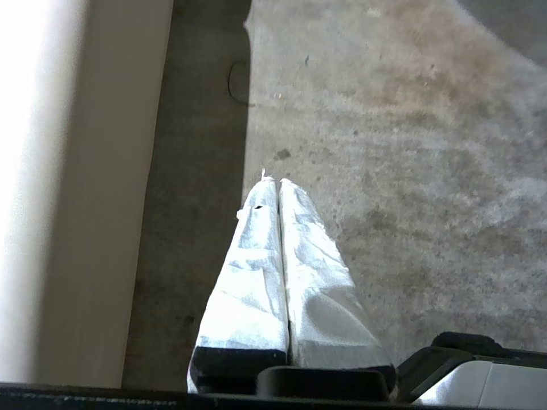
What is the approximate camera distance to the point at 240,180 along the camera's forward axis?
2.165 feet

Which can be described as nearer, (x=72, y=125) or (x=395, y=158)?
(x=72, y=125)

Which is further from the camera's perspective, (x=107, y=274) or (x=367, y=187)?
(x=367, y=187)

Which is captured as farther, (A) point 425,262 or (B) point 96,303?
(A) point 425,262

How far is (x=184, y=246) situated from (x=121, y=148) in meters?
0.304

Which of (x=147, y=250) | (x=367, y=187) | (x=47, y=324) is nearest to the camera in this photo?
(x=47, y=324)

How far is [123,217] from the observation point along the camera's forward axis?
384 millimetres

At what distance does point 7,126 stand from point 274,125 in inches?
20.31

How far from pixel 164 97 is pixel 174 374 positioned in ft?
1.619

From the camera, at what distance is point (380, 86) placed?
0.721 meters

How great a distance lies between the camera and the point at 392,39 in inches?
29.25

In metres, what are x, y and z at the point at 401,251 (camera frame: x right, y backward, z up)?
(0.223, -0.661, -0.083)

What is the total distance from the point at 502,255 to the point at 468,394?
1.225 feet

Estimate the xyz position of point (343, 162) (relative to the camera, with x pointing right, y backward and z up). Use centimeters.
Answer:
(12.6, -68.4, 7.7)

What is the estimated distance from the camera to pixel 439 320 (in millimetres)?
642

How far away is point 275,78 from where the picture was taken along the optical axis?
27.80 inches

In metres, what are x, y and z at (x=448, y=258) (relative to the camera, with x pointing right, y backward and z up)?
(0.303, -0.665, -0.093)

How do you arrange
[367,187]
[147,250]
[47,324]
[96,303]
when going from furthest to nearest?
1. [367,187]
2. [147,250]
3. [96,303]
4. [47,324]

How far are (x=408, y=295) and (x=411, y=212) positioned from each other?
0.146m

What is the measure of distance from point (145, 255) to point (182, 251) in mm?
63

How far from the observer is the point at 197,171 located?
25.82 inches

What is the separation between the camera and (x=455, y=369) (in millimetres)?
381

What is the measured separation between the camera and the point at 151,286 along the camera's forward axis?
60.8cm
